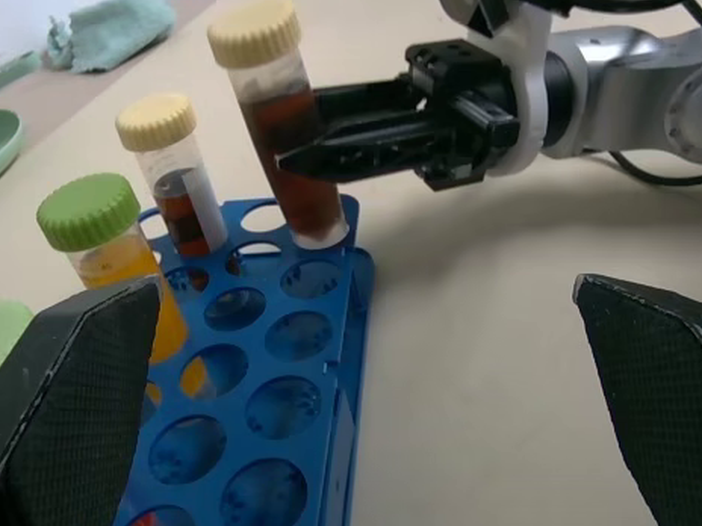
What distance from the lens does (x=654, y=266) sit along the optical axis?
295 millimetres

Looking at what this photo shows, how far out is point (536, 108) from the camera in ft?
0.86

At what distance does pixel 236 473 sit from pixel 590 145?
22.8cm

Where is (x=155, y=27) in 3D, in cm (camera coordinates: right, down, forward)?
(-24.8, -30.0, 73.0)

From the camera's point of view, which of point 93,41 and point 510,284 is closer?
point 510,284

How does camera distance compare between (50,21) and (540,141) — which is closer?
(540,141)

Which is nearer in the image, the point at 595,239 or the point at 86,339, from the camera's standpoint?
the point at 86,339

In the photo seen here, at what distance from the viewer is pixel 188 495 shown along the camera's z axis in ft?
0.61

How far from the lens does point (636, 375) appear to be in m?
0.09

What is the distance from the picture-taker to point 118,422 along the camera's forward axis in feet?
0.26

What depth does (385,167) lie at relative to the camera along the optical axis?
0.25 m

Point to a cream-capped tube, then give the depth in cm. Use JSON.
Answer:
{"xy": [174, 174], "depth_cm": 26.2}

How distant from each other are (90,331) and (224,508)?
13.1 cm

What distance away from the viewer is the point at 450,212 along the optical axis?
13.90 inches

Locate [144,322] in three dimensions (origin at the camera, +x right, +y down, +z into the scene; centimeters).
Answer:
(-3.2, 0.9, 9.0)

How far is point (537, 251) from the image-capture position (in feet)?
1.04

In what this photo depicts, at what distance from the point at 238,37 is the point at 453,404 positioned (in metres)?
0.17

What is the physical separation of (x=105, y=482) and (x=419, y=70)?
242 mm
